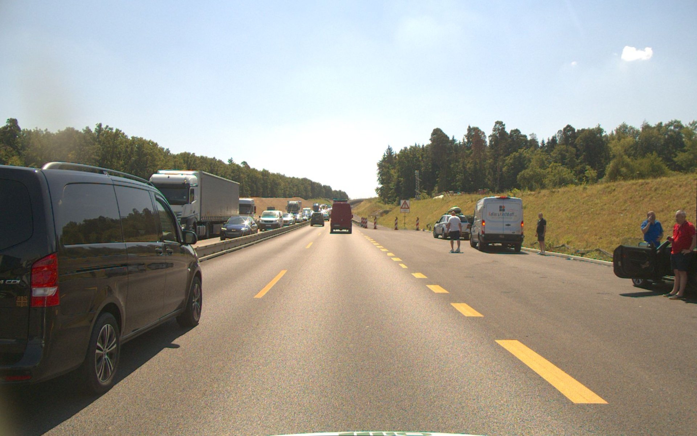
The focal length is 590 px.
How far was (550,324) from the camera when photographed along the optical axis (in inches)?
343

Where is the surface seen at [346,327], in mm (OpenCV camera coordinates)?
(-103, 1509, 8247)

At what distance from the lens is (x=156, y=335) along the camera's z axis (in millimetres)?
7507

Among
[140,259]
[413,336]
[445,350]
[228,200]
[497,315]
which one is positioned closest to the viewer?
[140,259]

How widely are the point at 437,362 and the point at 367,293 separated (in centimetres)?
564

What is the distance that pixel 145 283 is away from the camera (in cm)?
602

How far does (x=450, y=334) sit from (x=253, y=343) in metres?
2.62

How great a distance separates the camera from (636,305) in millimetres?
10784

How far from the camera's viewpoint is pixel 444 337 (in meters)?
7.67

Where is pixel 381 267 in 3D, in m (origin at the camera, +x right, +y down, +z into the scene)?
(0.85, 1.58, 18.19)

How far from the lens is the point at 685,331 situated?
840 centimetres

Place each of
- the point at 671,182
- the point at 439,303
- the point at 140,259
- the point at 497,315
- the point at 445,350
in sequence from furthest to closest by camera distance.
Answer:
the point at 671,182
the point at 439,303
the point at 497,315
the point at 445,350
the point at 140,259

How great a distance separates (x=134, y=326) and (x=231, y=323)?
261 cm

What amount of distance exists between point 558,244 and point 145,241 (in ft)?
84.9

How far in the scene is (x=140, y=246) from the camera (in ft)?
19.5

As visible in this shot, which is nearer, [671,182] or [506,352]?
[506,352]

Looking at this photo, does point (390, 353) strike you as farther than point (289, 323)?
No

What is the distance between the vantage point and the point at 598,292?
41.7 feet

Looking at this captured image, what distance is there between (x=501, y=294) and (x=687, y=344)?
472 cm

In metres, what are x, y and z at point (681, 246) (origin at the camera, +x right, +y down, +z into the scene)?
(6.74, 0.63, 12.08)

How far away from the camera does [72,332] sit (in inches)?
174

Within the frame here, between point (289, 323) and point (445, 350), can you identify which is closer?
point (445, 350)

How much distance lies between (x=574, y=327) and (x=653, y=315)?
214 cm
